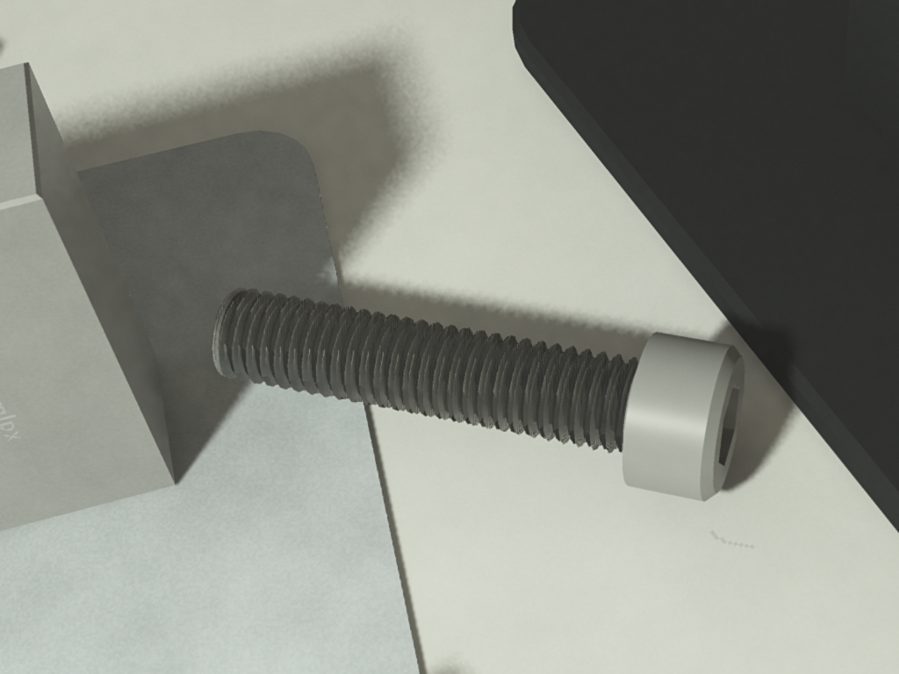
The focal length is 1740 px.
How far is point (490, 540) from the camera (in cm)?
34.9
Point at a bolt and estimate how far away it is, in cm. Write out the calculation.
Location: (502, 383)
Edges: (214, 322), (737, 427)
Apparent size = sqrt((737 - 214)^2 + (427 - 322)^2) = 533 px
Actual size ≈ 10.9 cm
Depth = focal length * actual size / apparent size = 1740 * 10.9 / 533 = 35.6 cm
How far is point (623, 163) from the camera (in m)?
0.396
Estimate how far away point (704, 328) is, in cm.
37.5
